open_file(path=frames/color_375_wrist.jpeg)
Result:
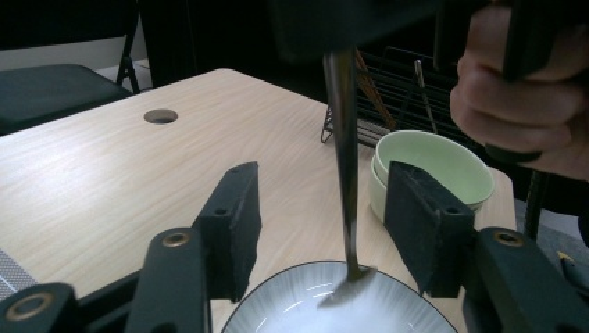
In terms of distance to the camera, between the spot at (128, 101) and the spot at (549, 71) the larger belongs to the spot at (128, 101).
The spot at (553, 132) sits 0.125 m from the camera.
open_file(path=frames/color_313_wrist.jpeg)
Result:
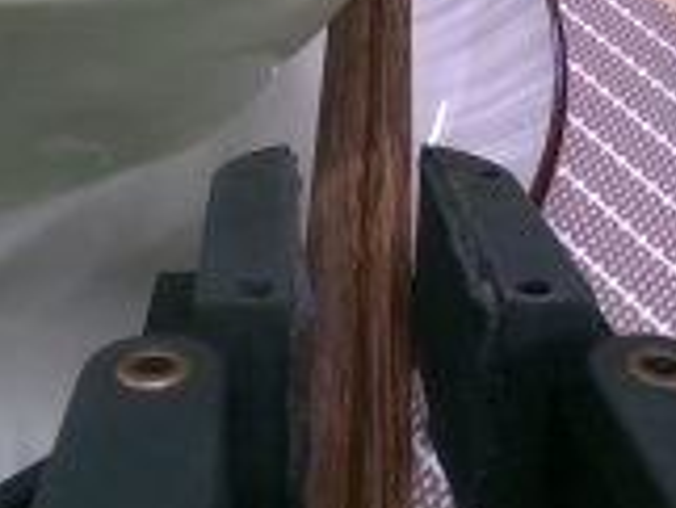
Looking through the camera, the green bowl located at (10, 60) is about 0.080 m away.
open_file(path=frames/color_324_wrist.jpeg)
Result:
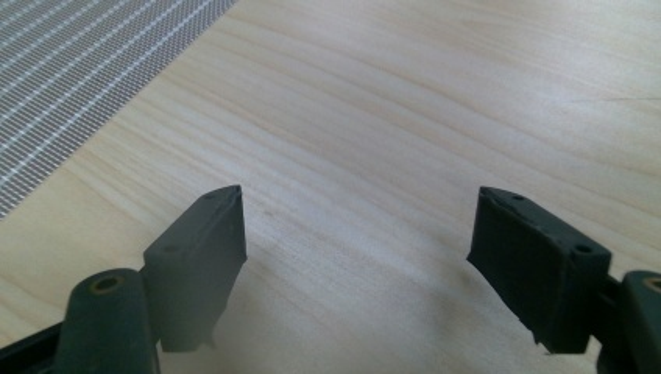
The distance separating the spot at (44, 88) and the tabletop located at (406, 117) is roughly 0.158 m.
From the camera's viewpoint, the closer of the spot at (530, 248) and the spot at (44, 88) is the spot at (530, 248).
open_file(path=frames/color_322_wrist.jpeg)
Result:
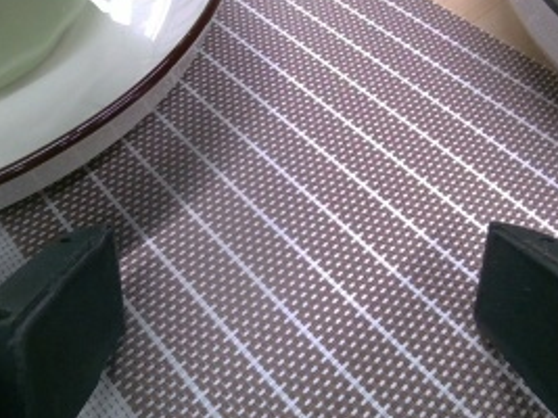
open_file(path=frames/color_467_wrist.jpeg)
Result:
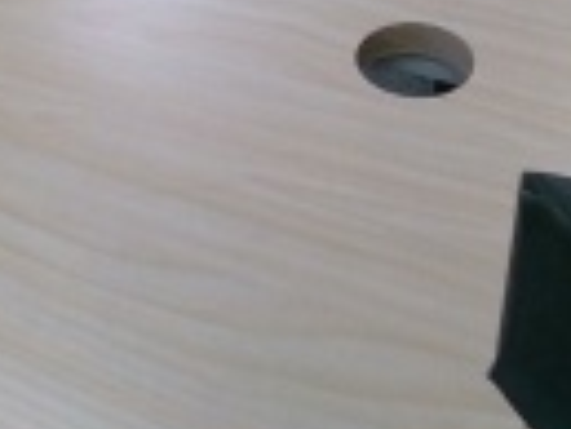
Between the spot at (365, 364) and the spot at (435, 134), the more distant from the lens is the spot at (435, 134).
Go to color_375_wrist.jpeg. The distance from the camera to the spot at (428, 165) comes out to 0.367 m.
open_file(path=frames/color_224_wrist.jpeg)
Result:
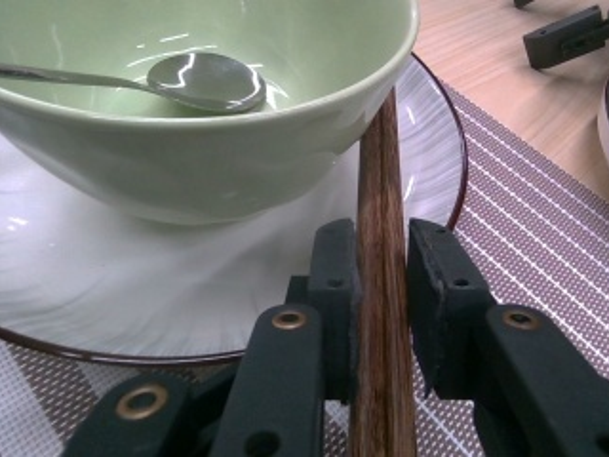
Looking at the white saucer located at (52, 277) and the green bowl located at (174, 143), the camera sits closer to the green bowl.
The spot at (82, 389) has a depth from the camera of 0.120 m.
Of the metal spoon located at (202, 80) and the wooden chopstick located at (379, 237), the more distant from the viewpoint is the metal spoon.
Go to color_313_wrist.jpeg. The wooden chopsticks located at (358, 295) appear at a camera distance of 0.090 m.
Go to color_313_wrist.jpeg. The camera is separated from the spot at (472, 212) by 0.090 m.
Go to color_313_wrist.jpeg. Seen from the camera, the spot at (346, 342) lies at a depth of 0.087 m.
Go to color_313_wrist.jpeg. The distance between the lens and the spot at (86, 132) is 0.099 m.
